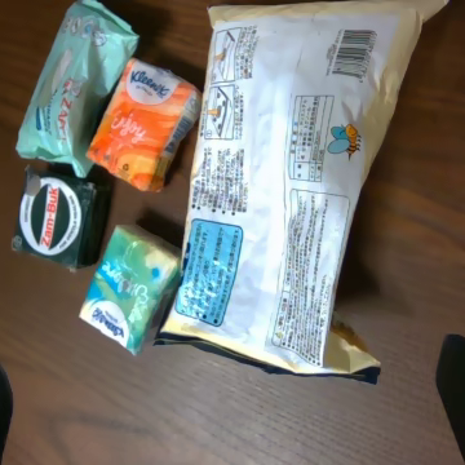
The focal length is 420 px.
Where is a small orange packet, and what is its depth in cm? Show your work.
Position in the image: (153, 111)
Opposite edges: (119, 177), (171, 73)
Apparent size = sqrt((171 - 119)**2 + (177 - 73)**2) = 116 px
Physical size ~ 7.4 cm
Distance = focal length * physical size / apparent size = 420 * 7.4 / 116 = 26.8 cm
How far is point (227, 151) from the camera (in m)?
0.24
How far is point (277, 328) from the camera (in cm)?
22.4
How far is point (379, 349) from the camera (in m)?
0.25
